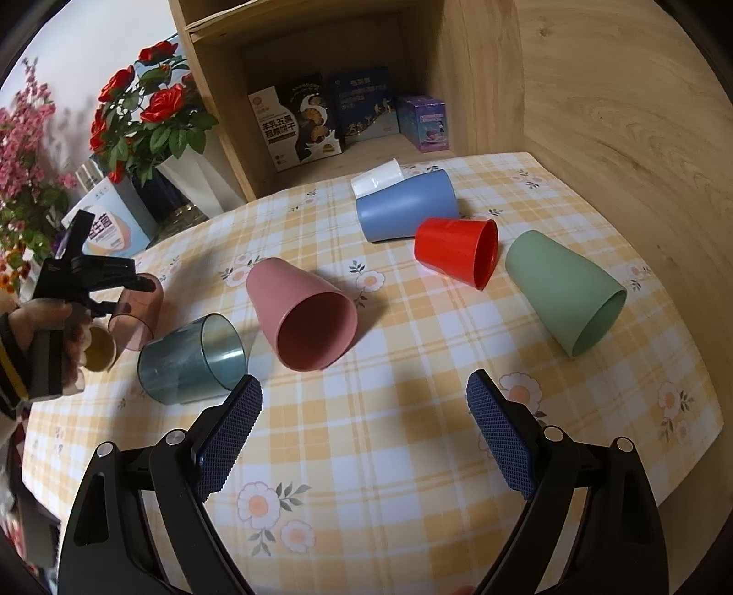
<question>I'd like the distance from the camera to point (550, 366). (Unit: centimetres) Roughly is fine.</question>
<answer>The depth is 19 centimetres.</answer>
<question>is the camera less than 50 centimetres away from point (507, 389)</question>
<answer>yes</answer>
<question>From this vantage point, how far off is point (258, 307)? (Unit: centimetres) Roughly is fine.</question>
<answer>22 centimetres or so.</answer>
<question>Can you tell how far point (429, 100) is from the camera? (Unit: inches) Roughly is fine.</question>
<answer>Depth: 19 inches.</answer>
